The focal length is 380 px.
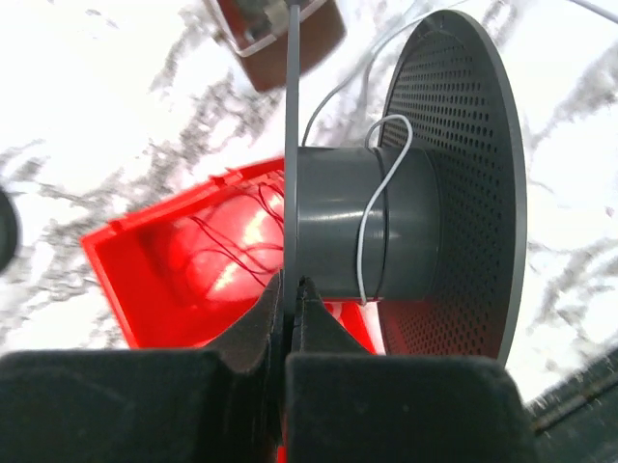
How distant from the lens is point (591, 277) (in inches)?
13.36

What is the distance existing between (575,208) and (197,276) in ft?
1.156

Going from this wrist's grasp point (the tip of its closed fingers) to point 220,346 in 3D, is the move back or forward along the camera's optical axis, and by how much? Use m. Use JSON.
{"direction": "back", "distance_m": 0.069}

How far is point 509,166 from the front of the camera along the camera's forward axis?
0.108 meters

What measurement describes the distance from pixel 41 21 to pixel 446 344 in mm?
436

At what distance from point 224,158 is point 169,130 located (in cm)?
5.8

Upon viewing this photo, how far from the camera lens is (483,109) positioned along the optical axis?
12.4cm

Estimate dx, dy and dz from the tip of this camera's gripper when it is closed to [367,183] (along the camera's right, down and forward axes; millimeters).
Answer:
(30, -41, 13)

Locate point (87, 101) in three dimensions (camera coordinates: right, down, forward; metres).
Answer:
(-0.212, -0.127, 0.353)

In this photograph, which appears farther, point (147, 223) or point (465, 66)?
point (147, 223)

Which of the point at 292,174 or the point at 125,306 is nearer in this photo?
the point at 292,174

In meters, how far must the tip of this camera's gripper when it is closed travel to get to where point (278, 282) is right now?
0.014

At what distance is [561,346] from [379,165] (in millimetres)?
306

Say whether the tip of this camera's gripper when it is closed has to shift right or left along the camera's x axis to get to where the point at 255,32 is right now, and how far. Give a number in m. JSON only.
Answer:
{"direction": "left", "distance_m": 0.033}

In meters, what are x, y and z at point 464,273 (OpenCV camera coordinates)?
(0.054, 0.013, 0.134)

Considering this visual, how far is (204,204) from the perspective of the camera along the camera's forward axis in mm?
312

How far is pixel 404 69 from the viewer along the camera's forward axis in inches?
8.00

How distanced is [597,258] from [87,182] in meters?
0.482

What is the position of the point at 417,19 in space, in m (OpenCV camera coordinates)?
(0.090, -0.184, 0.318)

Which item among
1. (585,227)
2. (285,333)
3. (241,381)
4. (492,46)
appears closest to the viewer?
(241,381)

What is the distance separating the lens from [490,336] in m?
0.116

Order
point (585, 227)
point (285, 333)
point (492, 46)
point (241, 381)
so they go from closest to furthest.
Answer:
point (241, 381) < point (285, 333) < point (492, 46) < point (585, 227)

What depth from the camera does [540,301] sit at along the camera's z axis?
1.135ft

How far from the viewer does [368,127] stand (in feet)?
1.104

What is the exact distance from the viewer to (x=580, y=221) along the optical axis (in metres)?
0.333

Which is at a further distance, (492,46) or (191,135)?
(191,135)

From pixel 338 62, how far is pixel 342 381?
34.2 cm
